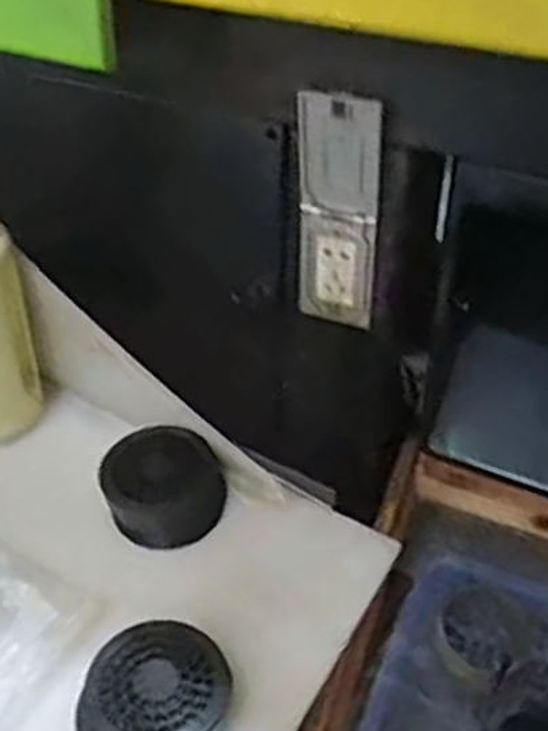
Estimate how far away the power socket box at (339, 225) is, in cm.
79.9
